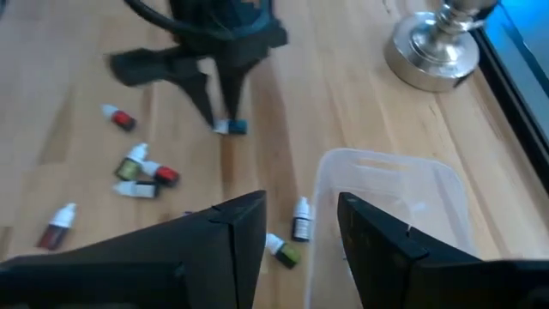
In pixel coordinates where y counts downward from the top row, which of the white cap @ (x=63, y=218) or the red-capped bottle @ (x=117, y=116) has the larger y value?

the white cap

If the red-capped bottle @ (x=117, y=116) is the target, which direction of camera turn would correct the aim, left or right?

left

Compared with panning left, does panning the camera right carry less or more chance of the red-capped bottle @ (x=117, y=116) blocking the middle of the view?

less

